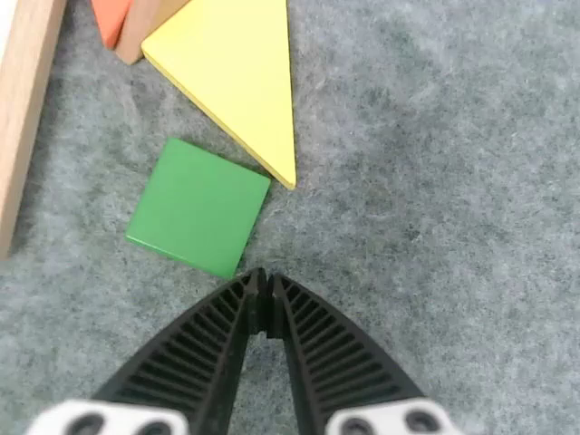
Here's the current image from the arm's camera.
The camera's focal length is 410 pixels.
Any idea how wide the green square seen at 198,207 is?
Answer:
around 3 centimeters
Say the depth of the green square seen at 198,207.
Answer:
around 13 centimeters
